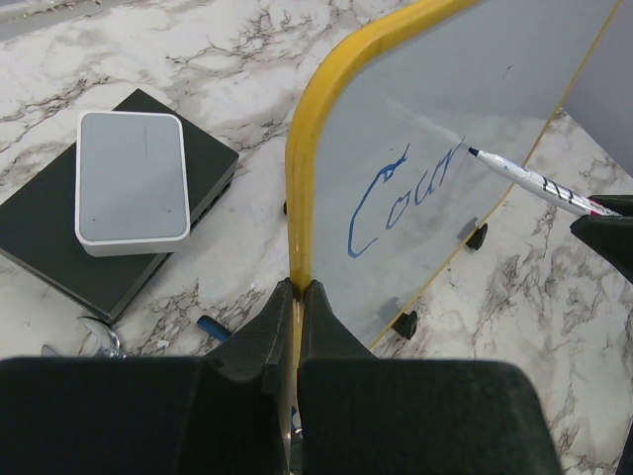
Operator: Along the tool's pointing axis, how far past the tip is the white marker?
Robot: 2.7 inches
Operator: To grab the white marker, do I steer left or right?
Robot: right
